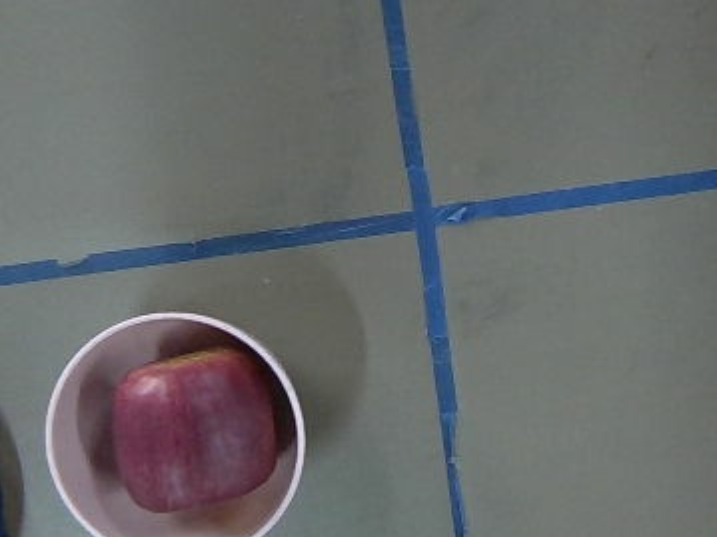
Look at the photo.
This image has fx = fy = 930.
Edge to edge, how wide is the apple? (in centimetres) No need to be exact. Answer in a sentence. The apple measures 7 cm across.
